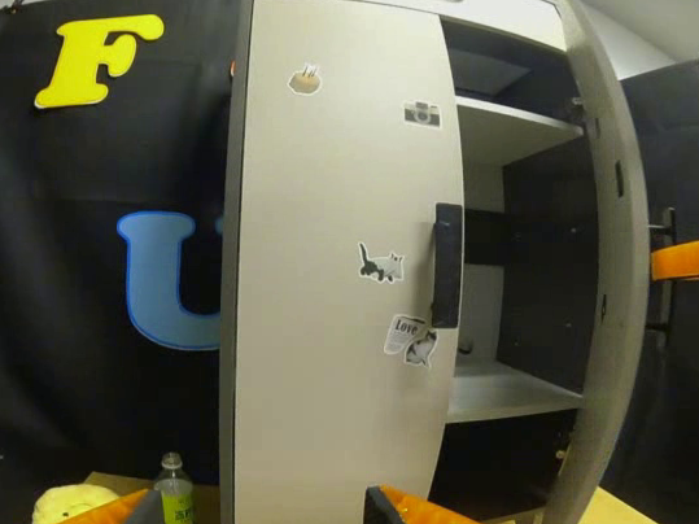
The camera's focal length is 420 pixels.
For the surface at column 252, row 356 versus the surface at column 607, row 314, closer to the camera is the surface at column 252, row 356.
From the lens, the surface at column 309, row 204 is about 44 cm away.
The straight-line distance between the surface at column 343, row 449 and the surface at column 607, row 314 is 42 cm.
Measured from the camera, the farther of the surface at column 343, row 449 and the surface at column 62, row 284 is the surface at column 62, row 284.
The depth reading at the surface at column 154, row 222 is 75 cm.
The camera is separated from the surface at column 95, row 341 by 71 cm.
